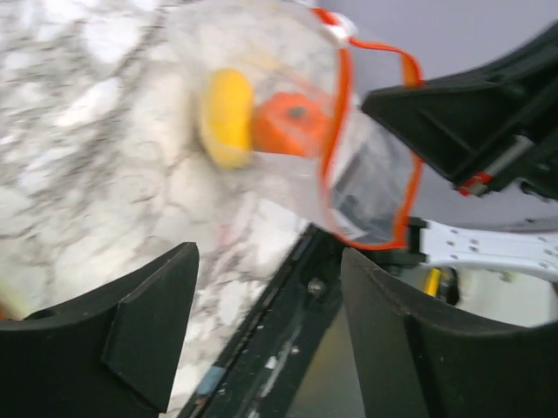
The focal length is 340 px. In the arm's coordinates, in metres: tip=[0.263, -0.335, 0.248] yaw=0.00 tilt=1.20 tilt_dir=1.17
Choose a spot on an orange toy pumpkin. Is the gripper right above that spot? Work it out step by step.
Orange toy pumpkin: at (280, 115)
Going straight down, the gripper lands at: (95, 262)
Error right in the picture ≈ 0.126 m
Error up in the picture ≈ 0.145 m
Picture right, in the arm's axes = (cos(yaw), sin(yaw)) = (cos(0.00), sin(0.00)) = (1.000, 0.000)
Picture up, in the arm's axes = (-sin(yaw), cos(yaw)) = (0.000, 1.000)
Move = error right × picture right + error up × picture up = 0.126 × (1.000, 0.000) + 0.145 × (0.000, 1.000) = (0.126, 0.145) m
Goal = tip + move = (0.263, -0.335) + (0.126, 0.145) = (0.389, -0.190) m
Distance to move = √(0.126² + 0.145²) = 0.192 m
Lined up (within 0.02 m)? 0.192 ≥ 0.02, so no
